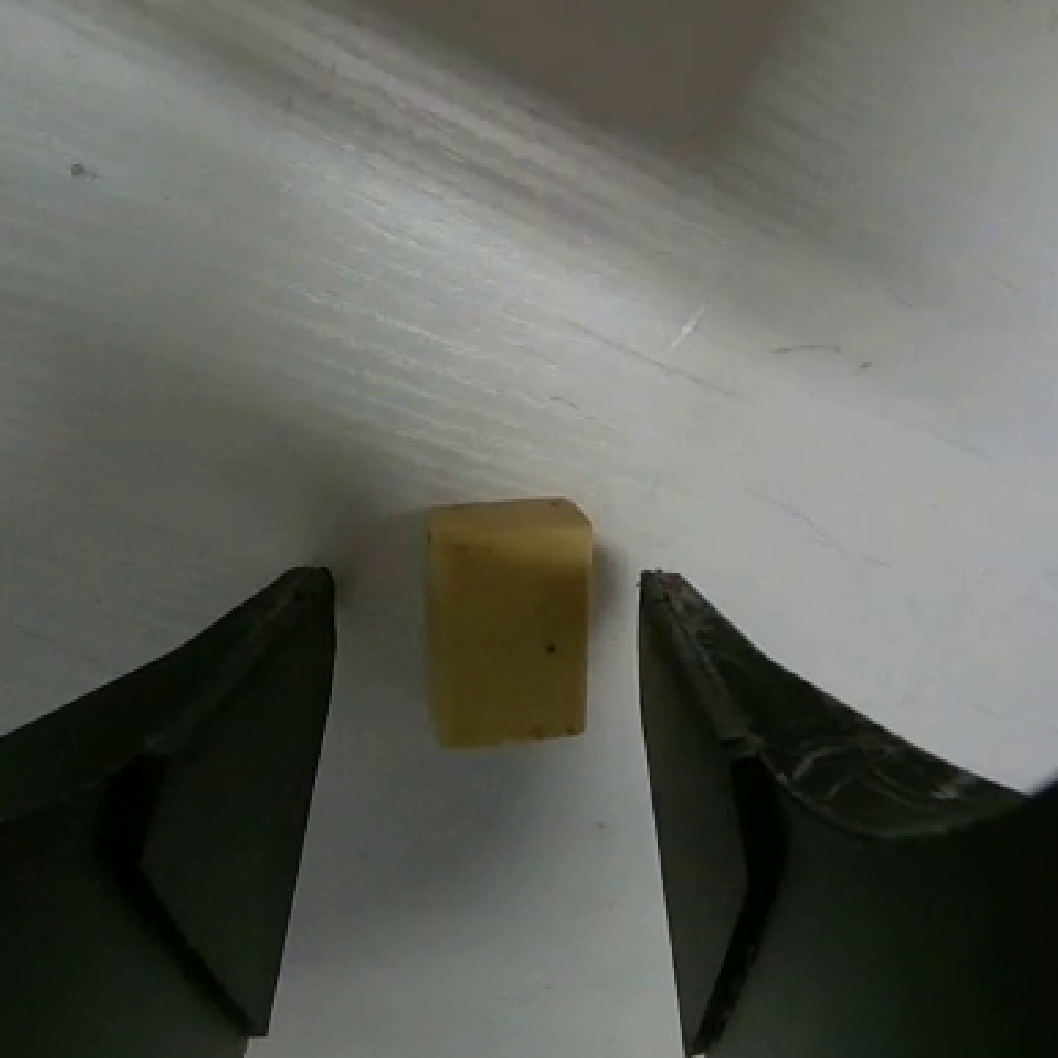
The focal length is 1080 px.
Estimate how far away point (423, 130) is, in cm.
13.7
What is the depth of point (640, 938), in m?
0.185
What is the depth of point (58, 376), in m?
0.135
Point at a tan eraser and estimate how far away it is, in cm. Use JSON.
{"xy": [508, 618], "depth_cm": 14.3}
